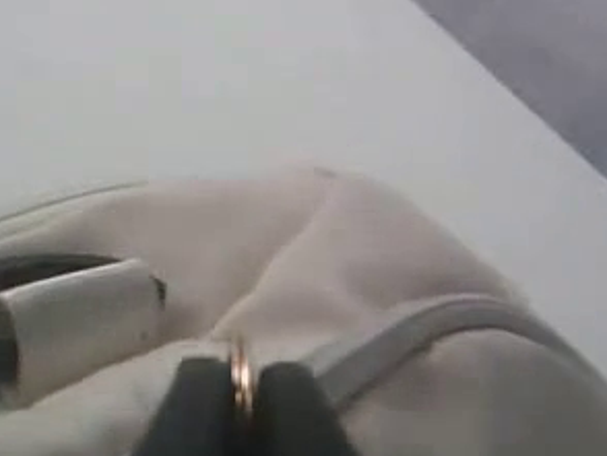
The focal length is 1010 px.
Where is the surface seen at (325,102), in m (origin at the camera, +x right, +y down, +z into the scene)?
(0.011, -0.062, 0.496)

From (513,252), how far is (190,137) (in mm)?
154

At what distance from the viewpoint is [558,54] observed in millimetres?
612

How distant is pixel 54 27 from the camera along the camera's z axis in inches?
18.70

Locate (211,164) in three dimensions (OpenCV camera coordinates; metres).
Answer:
(-0.041, -0.028, 0.449)

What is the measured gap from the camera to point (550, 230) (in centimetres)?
48.4

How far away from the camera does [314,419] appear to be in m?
0.102

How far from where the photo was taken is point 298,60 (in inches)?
20.13

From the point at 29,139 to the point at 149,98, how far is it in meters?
0.063

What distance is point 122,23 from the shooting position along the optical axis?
49.1cm

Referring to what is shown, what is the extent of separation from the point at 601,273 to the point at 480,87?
123 millimetres

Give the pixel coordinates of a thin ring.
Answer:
(240, 374)

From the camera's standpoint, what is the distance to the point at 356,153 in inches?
18.86

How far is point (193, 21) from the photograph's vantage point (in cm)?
50.8
